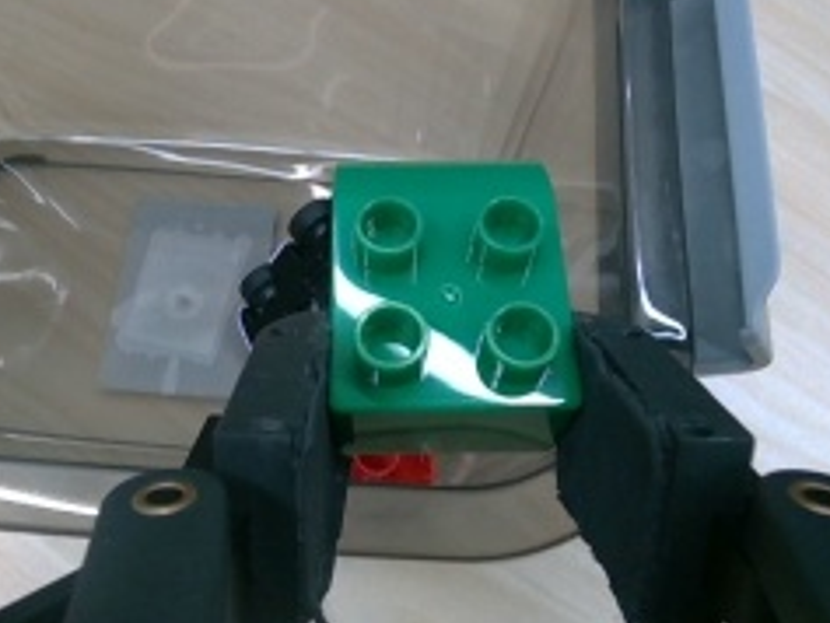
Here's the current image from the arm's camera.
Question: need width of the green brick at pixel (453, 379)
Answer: approximately 3.0 cm

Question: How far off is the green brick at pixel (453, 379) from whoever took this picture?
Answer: approximately 9.3 cm

